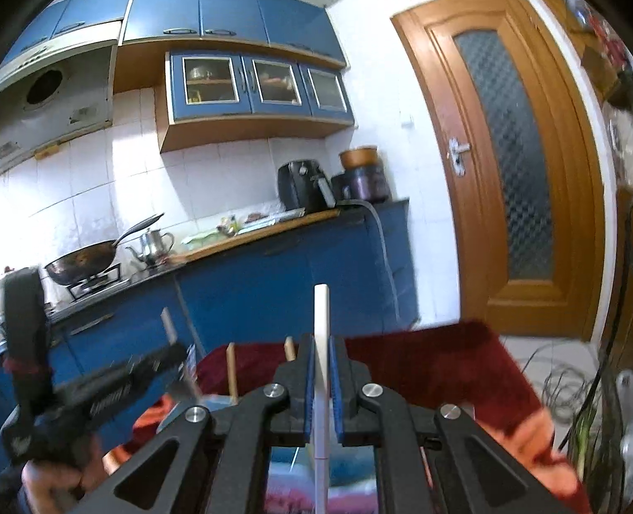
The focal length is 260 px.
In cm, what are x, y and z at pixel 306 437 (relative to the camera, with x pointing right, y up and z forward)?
(-0.3, -5.4, 6.3)

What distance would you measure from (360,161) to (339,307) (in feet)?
2.59

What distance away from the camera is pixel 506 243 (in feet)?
3.21

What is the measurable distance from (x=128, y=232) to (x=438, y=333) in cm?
92.4

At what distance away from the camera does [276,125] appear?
3.907ft

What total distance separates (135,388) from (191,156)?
4.207 ft

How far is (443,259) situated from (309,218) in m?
0.87

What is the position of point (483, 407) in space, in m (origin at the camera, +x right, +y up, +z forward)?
(0.191, -0.166, 0.206)

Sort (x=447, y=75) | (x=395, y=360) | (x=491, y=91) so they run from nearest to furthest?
(x=395, y=360) → (x=491, y=91) → (x=447, y=75)

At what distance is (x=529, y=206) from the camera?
0.86 meters

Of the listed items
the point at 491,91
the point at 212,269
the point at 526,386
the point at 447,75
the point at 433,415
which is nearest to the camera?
the point at 433,415

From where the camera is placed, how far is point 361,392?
2.95 inches

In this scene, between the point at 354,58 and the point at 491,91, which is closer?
the point at 491,91

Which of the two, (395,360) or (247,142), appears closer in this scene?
(395,360)

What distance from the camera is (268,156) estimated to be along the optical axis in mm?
1404

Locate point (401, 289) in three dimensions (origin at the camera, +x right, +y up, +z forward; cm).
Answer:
(48.0, -18.2, 138.5)

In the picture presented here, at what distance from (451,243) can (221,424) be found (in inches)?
56.78

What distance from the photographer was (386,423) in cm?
6.0

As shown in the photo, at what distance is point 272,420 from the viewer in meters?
0.07

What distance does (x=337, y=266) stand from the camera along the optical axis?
104.8cm

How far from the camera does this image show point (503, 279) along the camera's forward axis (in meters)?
1.02

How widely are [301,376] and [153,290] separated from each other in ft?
2.19

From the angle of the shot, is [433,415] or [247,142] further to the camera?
[247,142]
